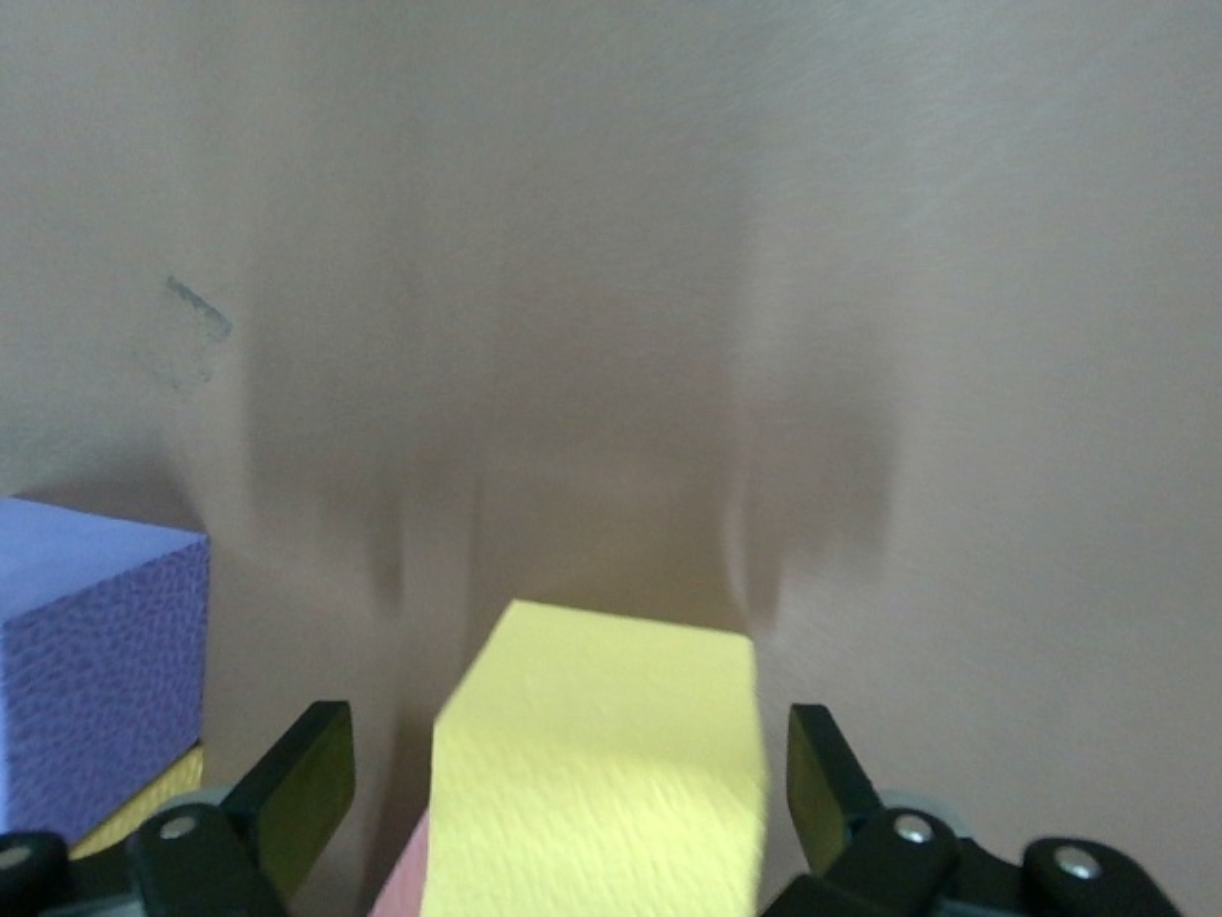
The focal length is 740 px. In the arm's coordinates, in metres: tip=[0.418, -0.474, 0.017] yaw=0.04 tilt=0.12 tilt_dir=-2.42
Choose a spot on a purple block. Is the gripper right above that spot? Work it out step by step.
Purple block: at (96, 669)
Going straight down, the gripper lands at: (570, 746)
Error right in the picture ≈ -0.103 m
Error up in the picture ≈ 0.019 m
Picture right, in the arm's axes = (cos(yaw), sin(yaw)) = (cos(0.04), sin(0.04)) = (0.999, 0.040)
Picture up, in the arm's axes = (-sin(yaw), cos(yaw)) = (-0.040, 0.999)
Move = error right * picture right + error up * picture up = -0.103 * (0.999, 0.040) + 0.019 * (-0.040, 0.999) = (-0.104, 0.015) m
Goal = tip + move = (0.418, -0.474) + (-0.104, 0.015) = (0.314, -0.459) m
Distance to move = sqrt((-0.104)^2 + 0.015^2) = 0.105 m
Lined up (within 0.02 m)? 0.105 >= 0.02, so no
